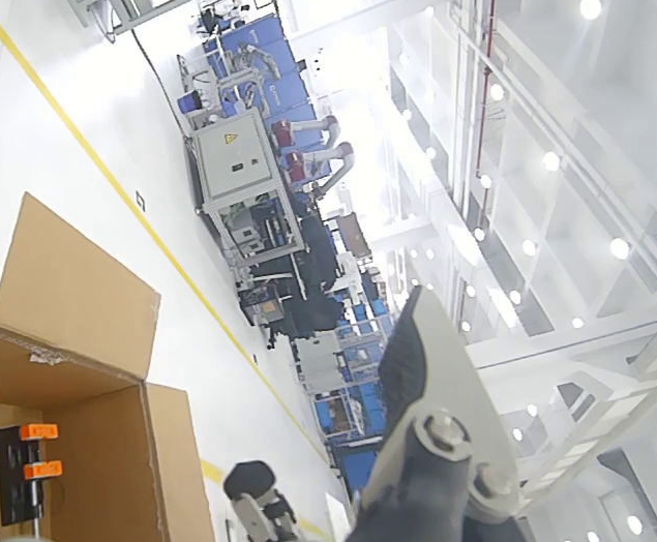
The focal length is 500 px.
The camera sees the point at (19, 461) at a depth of 0.50 m.
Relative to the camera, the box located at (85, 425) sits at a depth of 0.58 m.
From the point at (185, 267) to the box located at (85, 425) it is 3.30 m.
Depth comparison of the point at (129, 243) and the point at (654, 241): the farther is the point at (654, 241).
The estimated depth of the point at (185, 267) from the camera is 3.77 m.
